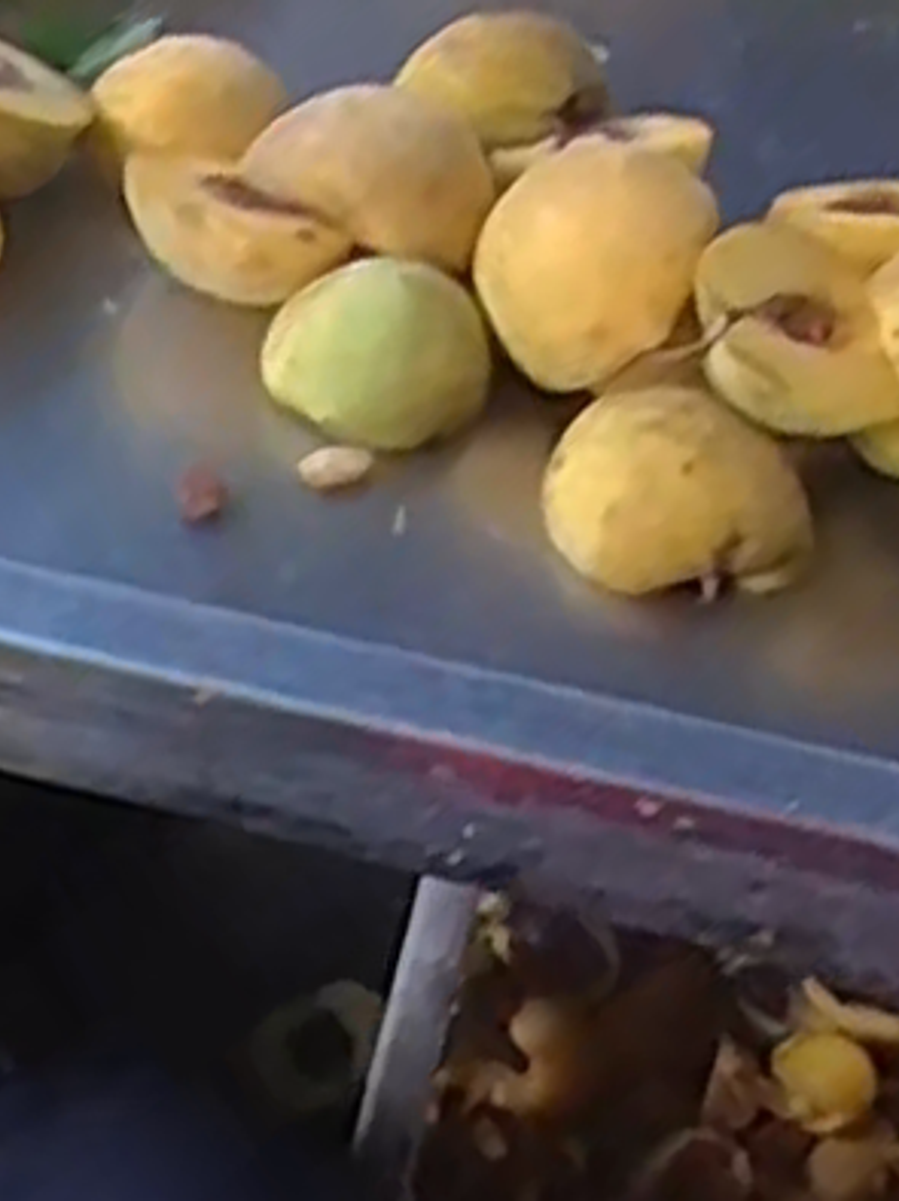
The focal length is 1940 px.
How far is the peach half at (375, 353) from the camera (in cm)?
52.0
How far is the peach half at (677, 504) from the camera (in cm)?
49.7
